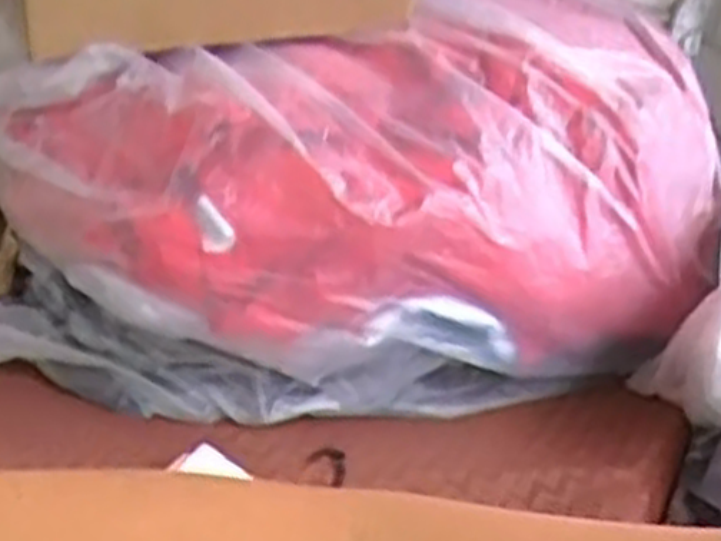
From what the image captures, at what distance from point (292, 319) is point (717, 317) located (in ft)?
0.87

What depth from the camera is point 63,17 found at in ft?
2.36

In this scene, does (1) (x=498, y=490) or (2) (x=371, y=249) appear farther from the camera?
(1) (x=498, y=490)

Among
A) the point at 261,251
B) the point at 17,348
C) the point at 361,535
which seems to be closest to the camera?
the point at 361,535

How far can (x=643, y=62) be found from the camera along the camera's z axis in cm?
84.5

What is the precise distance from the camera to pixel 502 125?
73.7 centimetres

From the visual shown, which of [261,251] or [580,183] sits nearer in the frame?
[261,251]

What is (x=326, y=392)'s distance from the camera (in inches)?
29.33

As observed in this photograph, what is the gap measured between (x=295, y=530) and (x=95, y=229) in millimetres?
447

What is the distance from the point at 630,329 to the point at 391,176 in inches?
9.04

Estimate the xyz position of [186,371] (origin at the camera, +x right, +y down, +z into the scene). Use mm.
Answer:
(-116, 67, 748)

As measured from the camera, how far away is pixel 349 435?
0.75m

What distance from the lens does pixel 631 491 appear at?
2.507 ft

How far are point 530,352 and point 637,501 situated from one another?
0.12m

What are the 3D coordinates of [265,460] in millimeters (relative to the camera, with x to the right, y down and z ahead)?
(-63, 125, 744)

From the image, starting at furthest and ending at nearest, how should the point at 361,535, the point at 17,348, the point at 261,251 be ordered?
1. the point at 17,348
2. the point at 261,251
3. the point at 361,535

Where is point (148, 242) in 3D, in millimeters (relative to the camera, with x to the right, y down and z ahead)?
(-126, -17, 660)

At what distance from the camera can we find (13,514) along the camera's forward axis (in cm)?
26.9

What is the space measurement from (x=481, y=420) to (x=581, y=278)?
0.12m

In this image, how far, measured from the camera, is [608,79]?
0.81m

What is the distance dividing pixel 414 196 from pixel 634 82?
0.24 metres

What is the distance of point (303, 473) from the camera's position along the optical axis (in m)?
0.73

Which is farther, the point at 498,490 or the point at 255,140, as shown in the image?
the point at 498,490
